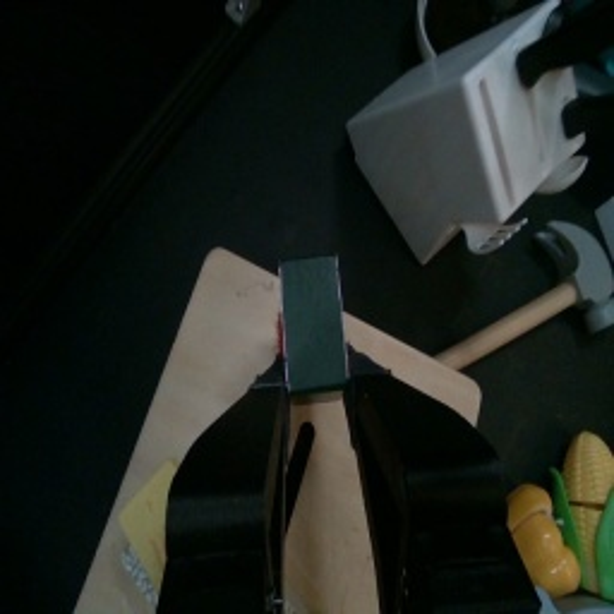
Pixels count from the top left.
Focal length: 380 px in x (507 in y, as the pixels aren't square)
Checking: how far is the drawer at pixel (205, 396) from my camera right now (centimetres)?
Maybe 17.5 centimetres.
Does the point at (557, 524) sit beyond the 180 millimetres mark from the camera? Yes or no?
yes
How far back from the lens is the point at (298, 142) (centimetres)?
30.6 centimetres.
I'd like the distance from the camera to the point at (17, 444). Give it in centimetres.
Approximately 26.7 centimetres.
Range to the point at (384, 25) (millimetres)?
Estimated at 326 millimetres.
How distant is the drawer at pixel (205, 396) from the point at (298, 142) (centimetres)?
Straight line: 19.1 centimetres.
